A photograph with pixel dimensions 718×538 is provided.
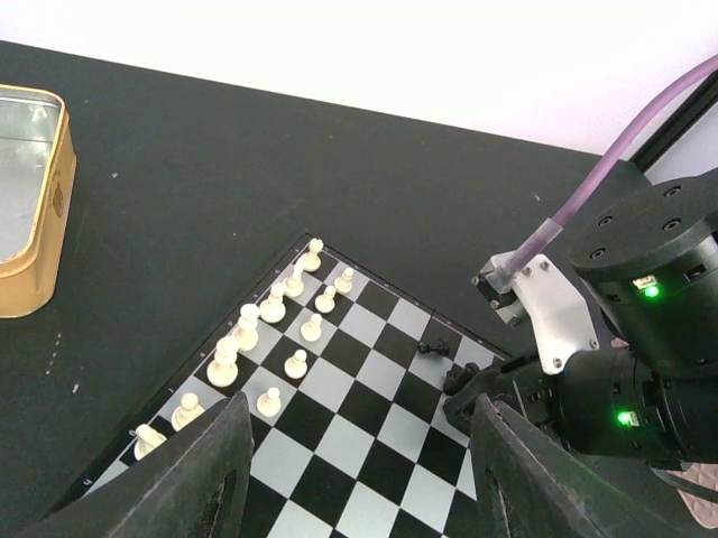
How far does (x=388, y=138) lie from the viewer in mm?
585

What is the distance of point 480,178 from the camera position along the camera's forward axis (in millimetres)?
593

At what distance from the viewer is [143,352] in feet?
1.00

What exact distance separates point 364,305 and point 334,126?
289mm

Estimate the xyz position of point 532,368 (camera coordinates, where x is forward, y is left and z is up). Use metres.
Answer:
(0.242, -0.095, -0.053)

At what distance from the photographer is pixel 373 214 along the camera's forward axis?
474mm

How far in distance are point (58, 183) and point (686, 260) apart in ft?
1.31

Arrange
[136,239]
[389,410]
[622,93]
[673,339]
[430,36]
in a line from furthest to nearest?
[622,93] → [430,36] → [136,239] → [389,410] → [673,339]

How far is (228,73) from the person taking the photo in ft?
1.88

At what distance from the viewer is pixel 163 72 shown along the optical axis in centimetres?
52.1

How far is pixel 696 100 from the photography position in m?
0.75

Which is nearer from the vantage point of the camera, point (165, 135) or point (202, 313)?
point (202, 313)

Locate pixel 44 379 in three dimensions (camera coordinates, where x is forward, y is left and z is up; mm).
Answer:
(274, 199, -68)

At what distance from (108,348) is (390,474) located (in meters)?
0.21

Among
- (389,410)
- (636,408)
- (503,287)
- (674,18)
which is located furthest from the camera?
(674,18)

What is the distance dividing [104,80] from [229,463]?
1.750 feet

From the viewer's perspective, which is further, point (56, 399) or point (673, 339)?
point (56, 399)

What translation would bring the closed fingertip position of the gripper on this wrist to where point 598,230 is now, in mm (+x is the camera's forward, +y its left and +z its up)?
(93, -102, 51)

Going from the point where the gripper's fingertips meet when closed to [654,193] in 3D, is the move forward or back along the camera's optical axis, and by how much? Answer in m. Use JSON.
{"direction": "forward", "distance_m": 0.084}

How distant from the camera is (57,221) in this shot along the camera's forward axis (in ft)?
1.08

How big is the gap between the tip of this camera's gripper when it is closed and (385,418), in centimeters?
23.0

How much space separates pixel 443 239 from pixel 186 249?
266mm

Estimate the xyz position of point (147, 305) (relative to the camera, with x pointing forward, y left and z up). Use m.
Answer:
(0.327, 0.159, -0.025)

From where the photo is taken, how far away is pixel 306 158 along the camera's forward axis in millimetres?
501

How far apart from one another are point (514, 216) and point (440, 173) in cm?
11.0

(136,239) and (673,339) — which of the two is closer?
(673,339)

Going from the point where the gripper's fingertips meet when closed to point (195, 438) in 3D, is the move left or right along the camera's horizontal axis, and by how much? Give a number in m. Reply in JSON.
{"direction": "left", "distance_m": 0.027}
